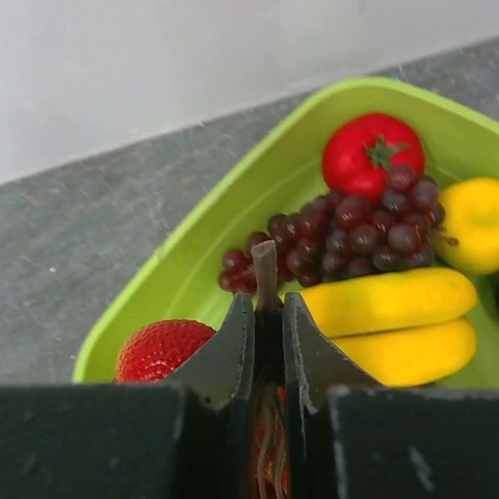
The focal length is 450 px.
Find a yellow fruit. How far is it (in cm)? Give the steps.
Pixel: (488, 222)
Edges: (479, 274), (489, 178)
Size in pixels = √((489 − 479)² + (274 − 178)²) = 97 px
Physical size ≈ 7.1 cm
Depth = focal length × physical size / size in pixels = 450 × 7.1 / 97 = 32.9 cm
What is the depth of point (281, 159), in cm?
37.2
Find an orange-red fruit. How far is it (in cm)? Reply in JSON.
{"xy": [166, 342], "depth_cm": 14.2}
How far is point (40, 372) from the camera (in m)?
0.42
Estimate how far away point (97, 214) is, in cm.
46.7
